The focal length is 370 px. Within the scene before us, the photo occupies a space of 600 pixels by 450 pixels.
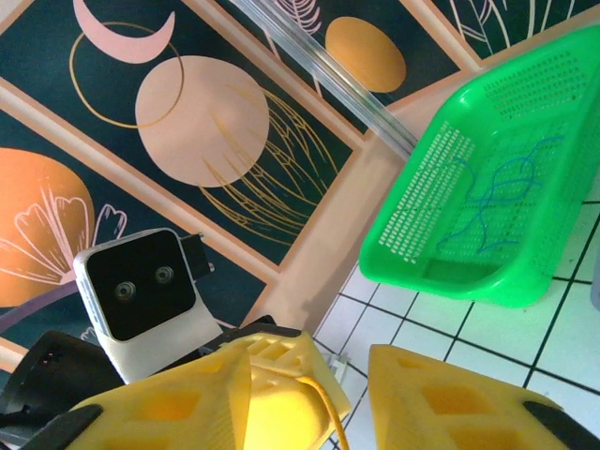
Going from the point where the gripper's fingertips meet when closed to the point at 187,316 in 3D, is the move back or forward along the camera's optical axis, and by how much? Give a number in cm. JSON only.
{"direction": "forward", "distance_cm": 8.4}

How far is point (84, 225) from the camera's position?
25.15 inches

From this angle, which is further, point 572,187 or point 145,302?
point 572,187

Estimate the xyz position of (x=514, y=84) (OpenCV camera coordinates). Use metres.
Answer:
(0.316, -0.212, 0.541)

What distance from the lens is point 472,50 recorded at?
570 millimetres

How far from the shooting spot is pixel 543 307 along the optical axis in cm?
38.7

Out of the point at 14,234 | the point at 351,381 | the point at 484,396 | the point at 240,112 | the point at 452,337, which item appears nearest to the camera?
the point at 484,396

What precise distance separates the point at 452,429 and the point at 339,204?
771 mm

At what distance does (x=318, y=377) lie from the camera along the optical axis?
11.4cm

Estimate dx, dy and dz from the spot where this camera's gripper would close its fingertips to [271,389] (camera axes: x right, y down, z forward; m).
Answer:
(-0.011, 0.014, 0.018)

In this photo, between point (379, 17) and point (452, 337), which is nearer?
point (452, 337)

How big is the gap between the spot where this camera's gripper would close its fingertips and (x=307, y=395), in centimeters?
1.9

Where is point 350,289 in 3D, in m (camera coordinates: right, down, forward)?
(0.097, 0.116, 0.712)

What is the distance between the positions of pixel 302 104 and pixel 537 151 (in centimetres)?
45.1

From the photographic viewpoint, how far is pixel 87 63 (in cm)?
63.2

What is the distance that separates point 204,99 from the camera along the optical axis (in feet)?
2.326

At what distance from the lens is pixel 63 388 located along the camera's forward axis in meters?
0.198

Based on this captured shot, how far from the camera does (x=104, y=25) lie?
2.098ft

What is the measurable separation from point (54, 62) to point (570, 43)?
0.763m

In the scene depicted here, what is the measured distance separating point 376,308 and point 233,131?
0.431 metres

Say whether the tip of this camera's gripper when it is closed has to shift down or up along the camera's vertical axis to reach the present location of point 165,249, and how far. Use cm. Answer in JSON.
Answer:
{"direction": "up", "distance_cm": 2.5}

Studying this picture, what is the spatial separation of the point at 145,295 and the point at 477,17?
1.897ft

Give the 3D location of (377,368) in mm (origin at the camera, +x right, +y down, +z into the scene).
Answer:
(18, 32, 84)

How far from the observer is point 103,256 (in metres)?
0.157

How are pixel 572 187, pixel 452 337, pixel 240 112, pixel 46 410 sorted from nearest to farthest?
pixel 46 410 → pixel 572 187 → pixel 452 337 → pixel 240 112

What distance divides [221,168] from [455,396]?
696mm

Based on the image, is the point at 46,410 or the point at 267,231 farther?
the point at 267,231
